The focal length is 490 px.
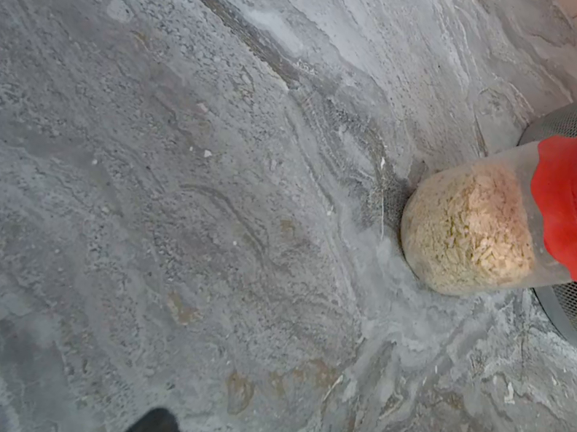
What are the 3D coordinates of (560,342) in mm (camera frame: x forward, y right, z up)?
(363, 216, -98)

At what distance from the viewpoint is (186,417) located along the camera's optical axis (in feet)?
0.73

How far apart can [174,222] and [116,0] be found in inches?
3.76

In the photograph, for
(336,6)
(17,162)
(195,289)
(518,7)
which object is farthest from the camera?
(518,7)

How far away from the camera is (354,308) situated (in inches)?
10.65

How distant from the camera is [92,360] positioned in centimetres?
21.1

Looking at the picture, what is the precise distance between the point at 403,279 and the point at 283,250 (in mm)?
82

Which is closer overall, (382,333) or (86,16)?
(86,16)

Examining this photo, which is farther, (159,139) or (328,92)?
(328,92)

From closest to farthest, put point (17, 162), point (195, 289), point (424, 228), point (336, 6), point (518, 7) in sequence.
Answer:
1. point (17, 162)
2. point (195, 289)
3. point (424, 228)
4. point (336, 6)
5. point (518, 7)

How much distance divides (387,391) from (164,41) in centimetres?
20.0

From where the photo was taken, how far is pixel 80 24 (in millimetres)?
227

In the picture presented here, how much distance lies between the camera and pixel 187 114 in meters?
0.24

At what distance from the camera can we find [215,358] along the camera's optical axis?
23.2 cm

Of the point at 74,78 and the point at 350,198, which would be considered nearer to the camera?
the point at 74,78

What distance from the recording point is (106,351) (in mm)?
214

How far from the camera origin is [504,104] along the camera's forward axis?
1.262 ft

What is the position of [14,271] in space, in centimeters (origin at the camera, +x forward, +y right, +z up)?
(20.5, -8.8, -1.5)

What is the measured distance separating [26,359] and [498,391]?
0.852 feet

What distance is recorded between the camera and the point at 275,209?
0.26 meters

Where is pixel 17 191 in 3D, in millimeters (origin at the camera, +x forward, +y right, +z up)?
(209, -91, 10)

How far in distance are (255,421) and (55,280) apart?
0.10 metres

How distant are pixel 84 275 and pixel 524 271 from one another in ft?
0.62
